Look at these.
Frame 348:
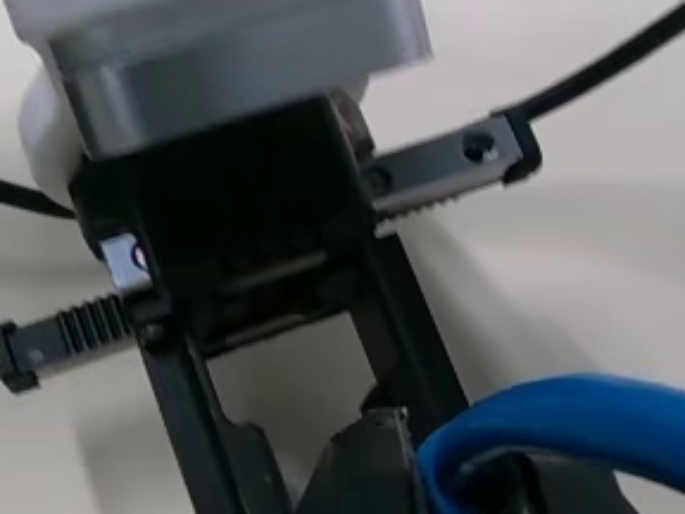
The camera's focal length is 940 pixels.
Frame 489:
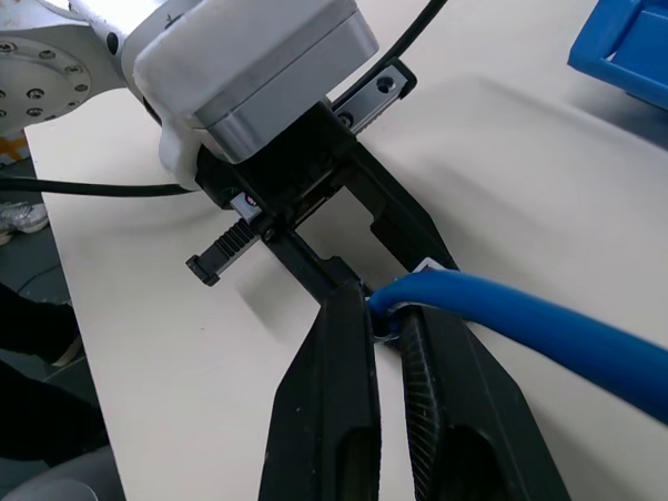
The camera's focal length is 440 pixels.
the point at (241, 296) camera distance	19.3 centimetres
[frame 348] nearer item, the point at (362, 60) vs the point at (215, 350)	the point at (362, 60)
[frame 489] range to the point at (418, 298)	6.8 centimetres
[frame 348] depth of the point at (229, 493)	13.9 centimetres
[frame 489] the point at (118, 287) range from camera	21.9 centimetres
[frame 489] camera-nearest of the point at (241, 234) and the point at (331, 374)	the point at (331, 374)
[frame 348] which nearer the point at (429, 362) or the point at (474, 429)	the point at (474, 429)
